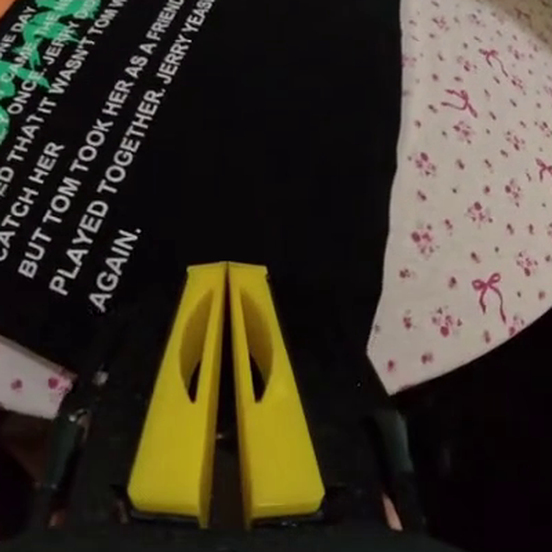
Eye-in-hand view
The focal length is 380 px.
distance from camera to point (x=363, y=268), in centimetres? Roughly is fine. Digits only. 23
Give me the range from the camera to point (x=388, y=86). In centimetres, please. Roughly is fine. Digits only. 27
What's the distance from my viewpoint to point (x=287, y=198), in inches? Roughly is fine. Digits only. 9
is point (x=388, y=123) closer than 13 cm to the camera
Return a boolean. False
